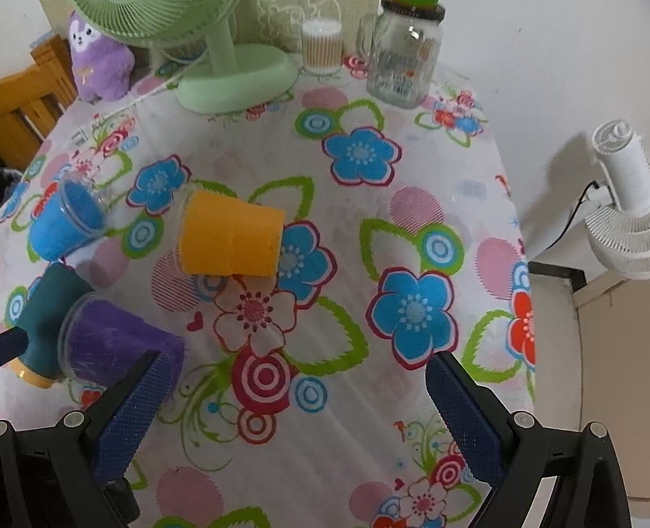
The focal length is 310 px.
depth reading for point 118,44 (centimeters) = 30.6
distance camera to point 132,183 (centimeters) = 29.5
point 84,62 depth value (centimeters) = 29.3
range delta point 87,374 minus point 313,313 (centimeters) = -8.2
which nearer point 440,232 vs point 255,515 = point 255,515
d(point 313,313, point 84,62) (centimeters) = 51.0
